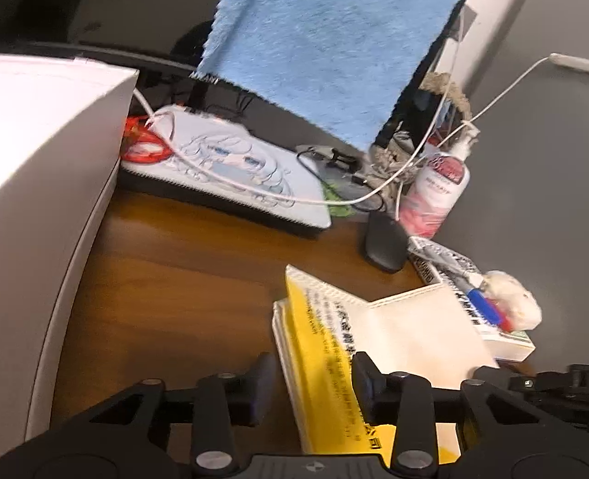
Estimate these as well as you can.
Q: what is distance of the brown desk at <178, 282> to the camera
Use a full sentence.
A: The scene depth at the brown desk at <178, 282> is 22.9 cm.
Q: How far is the lotion bottle at <436, 191> from where the picture was taken? Use a full sentence.
A: The depth of the lotion bottle at <436, 191> is 46.3 cm.
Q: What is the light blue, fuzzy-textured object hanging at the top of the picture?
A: It appears to be a piece of cloth, such as a towel.
Q: What's the camera depth reading for the mouse at <385, 244>? Use a full sentence.
A: The scene depth at the mouse at <385, 244> is 38.4 cm.
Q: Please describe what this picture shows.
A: The picture shows a cluttered brown wooden desk with various items and cables on it, viewed from behind a black gripper.
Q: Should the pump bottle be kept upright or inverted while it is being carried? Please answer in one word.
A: Upright
